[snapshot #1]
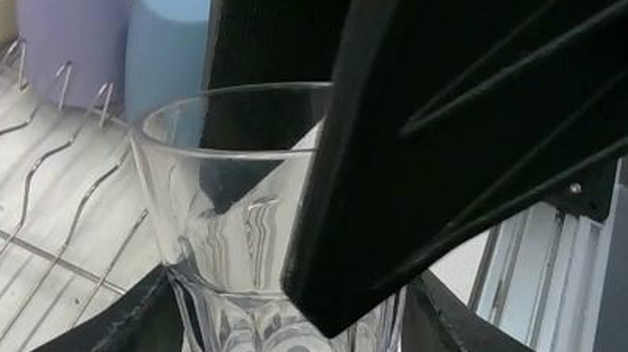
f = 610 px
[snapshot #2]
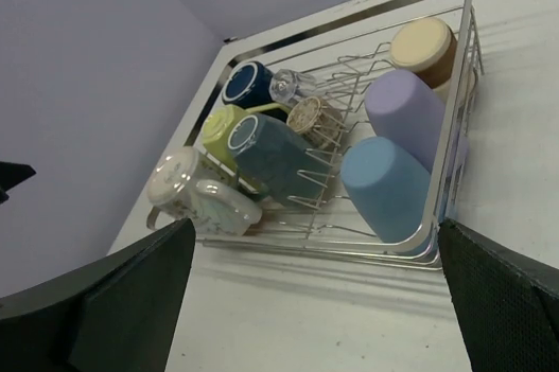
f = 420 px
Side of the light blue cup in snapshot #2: right.
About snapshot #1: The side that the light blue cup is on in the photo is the left.
